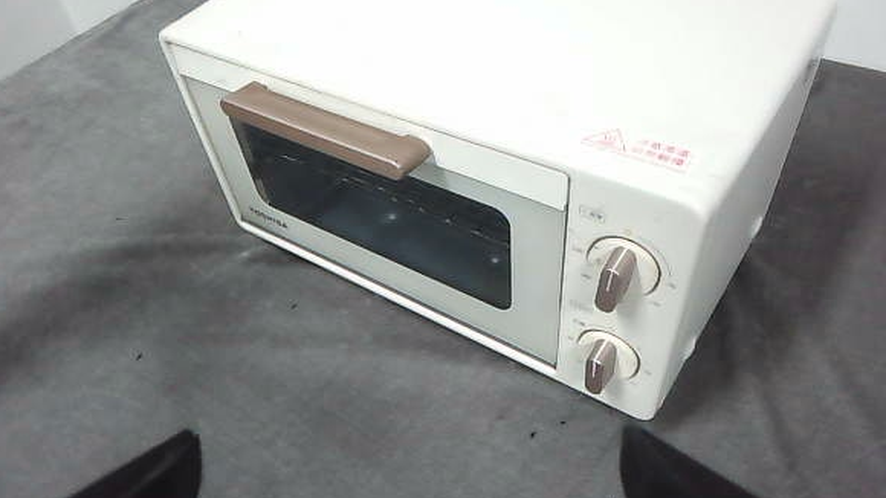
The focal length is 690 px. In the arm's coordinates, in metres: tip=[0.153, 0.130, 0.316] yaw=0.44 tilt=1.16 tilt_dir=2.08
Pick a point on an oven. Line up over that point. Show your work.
Oven: at (521, 135)
Spot straight below the gripper: below the picture
Offset right in the picture ~ 0.041 m
Offset up in the picture ~ 0.226 m
Picture right, in the arm's axes = (cos(yaw), sin(yaw)) = (cos(0.44), sin(0.44)) = (0.905, 0.426)
Picture up, in the arm's axes = (-sin(yaw), cos(yaw)) = (-0.426, 0.905)
Move = offset right * picture right + offset up * picture up = 0.041 * (0.905, 0.426) + 0.226 * (-0.426, 0.905) = (-0.059, 0.222) m
Target = tip + move = (0.153, 0.130) + (-0.059, 0.222) = (0.094, 0.352) m
Length of the move = sqrt((-0.059)**2 + 0.222**2) = 0.230 m
Lined up to begin with (within 0.02 m)? 0.230 >= 0.02, so no
